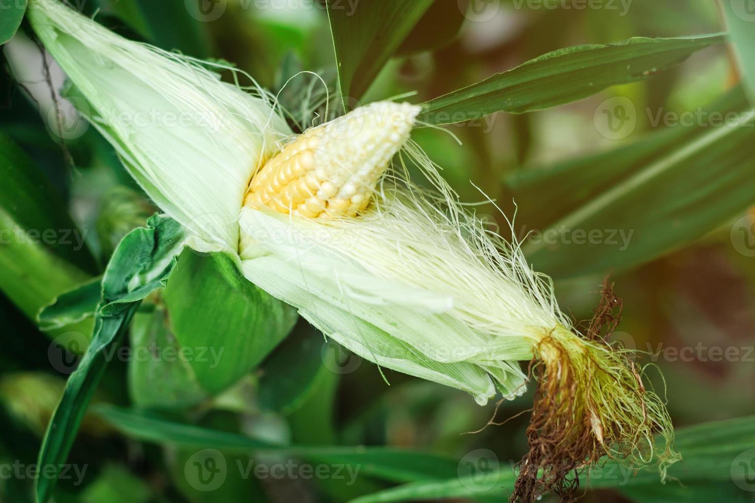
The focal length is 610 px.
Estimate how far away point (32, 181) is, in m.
0.347
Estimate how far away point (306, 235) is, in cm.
28.5
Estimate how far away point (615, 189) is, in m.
0.454
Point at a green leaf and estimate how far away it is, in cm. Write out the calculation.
Pixel: (242, 444)
Edges: (94, 411), (456, 471)
Size in pixels = √((456 − 94)² + (471 − 411)²) = 367 px
True size ≈ 23.5 cm
Distance from the camera = focal length × true size / size in pixels = 610 × 23.5 / 367 = 39.1 cm
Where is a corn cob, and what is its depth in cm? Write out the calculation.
Pixel: (334, 162)
Edges: (245, 204), (419, 109)
Size in pixels = √((419 − 245)² + (204 − 109)²) = 198 px
True size ≈ 9.1 cm
Distance from the camera = focal length × true size / size in pixels = 610 × 9.1 / 198 = 28.0 cm
